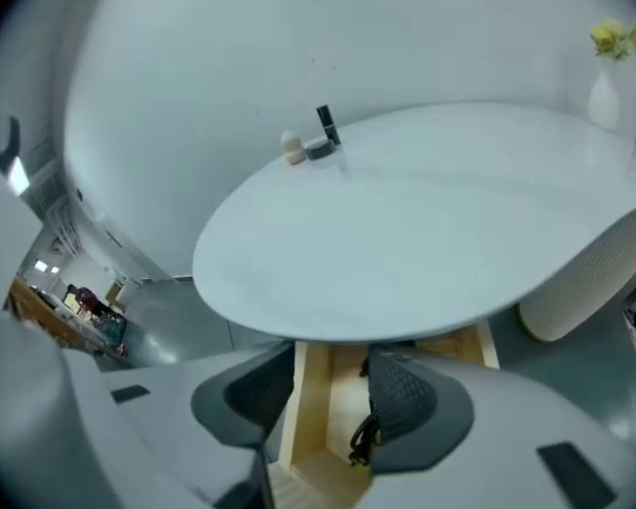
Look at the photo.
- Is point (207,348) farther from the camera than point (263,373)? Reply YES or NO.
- YES
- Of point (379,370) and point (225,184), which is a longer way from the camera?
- point (225,184)
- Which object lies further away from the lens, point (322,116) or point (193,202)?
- point (193,202)
